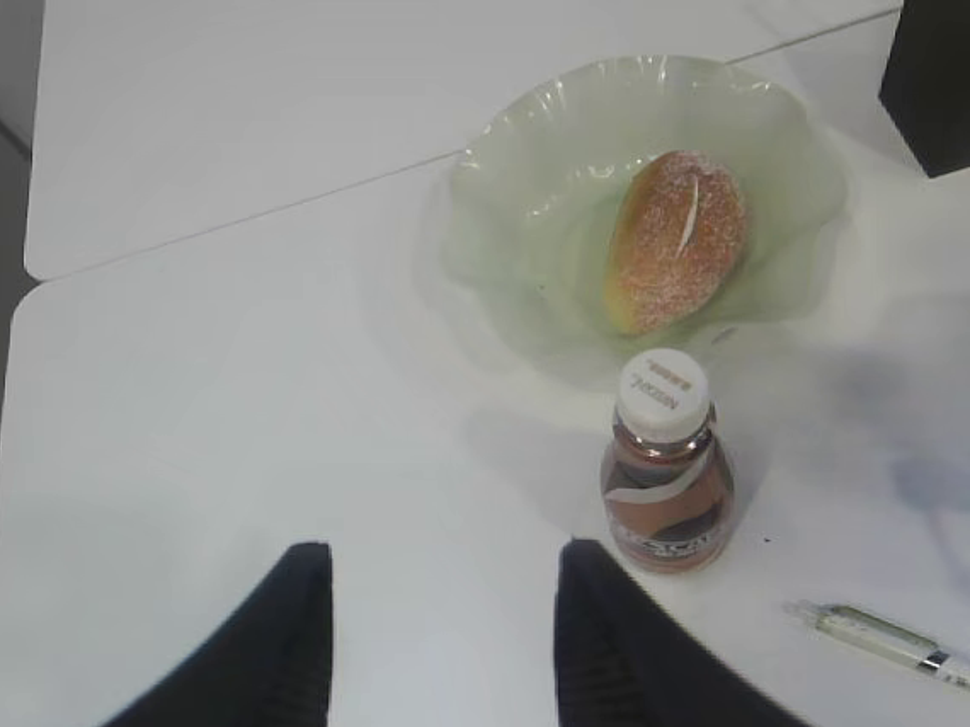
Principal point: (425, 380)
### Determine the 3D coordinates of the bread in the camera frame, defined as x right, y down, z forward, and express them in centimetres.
(13.3, -8.0, 44.0)

